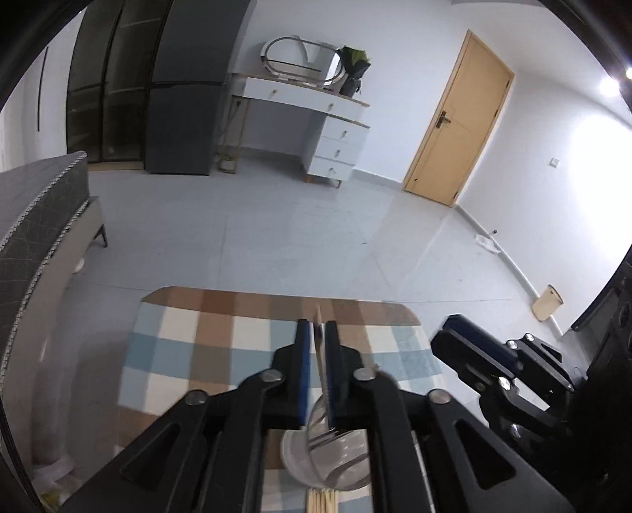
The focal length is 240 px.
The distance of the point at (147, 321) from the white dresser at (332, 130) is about 159.2 centimeters.
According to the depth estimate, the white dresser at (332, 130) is 147.3 centimeters from the camera.
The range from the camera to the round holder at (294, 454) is 22.1 centimeters.
